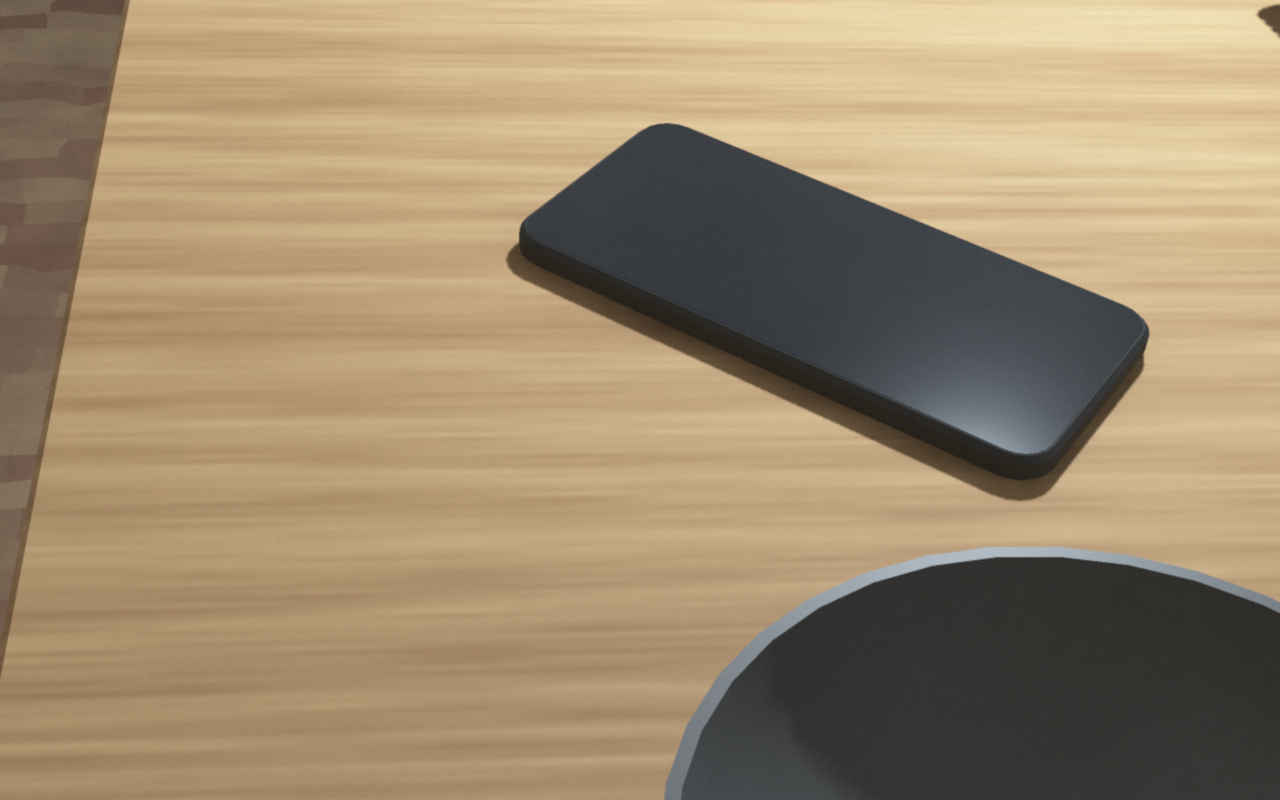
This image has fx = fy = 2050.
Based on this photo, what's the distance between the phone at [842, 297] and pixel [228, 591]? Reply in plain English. Close to 18.2 cm.
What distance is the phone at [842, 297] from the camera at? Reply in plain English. About 53.9 cm from the camera.
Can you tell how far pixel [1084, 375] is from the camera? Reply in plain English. It's about 52.0 cm away.
